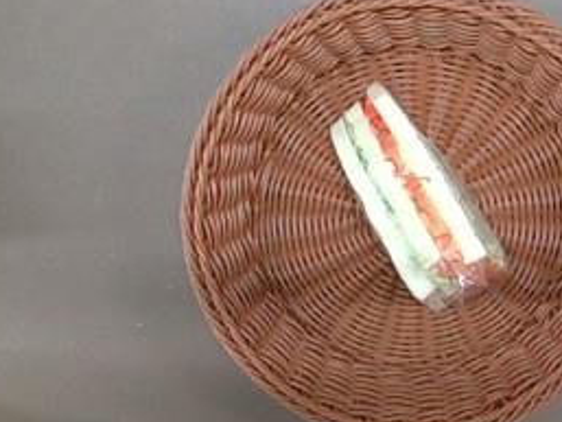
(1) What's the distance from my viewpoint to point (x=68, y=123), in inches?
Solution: Around 23.8 inches.
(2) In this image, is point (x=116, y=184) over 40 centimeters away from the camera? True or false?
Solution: True
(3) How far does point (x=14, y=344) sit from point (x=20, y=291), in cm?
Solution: The distance is about 3.9 centimeters.
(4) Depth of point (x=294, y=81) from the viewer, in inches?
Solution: Roughly 21.8 inches.
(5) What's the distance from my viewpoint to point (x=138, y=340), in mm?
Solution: The camera is 618 millimeters from point (x=138, y=340).
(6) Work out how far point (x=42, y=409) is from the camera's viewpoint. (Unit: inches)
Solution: Around 25.0 inches.
